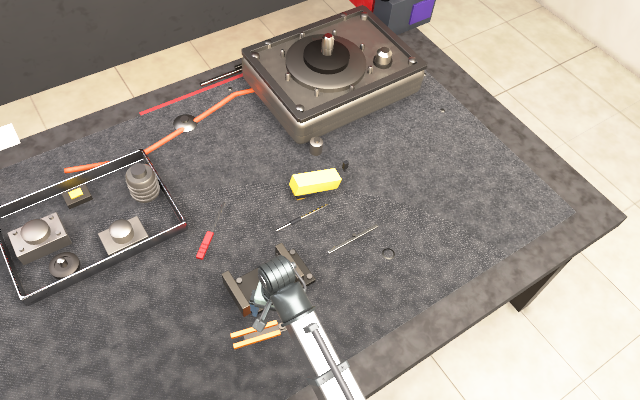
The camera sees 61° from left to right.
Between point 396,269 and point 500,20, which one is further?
point 500,20

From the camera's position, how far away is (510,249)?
1.807 meters

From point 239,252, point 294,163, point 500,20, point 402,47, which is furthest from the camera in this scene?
point 500,20

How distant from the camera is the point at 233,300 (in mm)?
1641

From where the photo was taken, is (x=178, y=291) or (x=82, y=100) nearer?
(x=178, y=291)

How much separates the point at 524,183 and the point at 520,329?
2.808 feet

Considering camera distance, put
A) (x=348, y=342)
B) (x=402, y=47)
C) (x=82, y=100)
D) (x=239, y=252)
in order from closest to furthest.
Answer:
1. (x=348, y=342)
2. (x=239, y=252)
3. (x=402, y=47)
4. (x=82, y=100)

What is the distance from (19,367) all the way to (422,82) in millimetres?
1740

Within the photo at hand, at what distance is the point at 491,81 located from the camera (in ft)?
11.300

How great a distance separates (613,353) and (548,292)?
373mm

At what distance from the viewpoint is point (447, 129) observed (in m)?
2.101

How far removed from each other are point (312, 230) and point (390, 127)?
562mm

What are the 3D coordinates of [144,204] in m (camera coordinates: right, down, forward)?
(-0.588, 0.015, 1.817)

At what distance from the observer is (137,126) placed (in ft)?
6.594

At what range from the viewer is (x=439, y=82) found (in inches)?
89.13

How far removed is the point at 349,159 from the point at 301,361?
2.514 feet

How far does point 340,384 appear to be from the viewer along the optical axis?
42.11 inches

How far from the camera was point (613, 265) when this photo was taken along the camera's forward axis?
8.929 feet

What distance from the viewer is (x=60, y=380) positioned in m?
1.476

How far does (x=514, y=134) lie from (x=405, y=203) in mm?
584

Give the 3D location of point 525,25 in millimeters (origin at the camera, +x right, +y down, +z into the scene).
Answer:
(1439, -1222, 3798)

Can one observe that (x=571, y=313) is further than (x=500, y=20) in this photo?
No

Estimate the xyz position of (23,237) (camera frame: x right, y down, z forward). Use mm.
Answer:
(-891, 113, 1630)
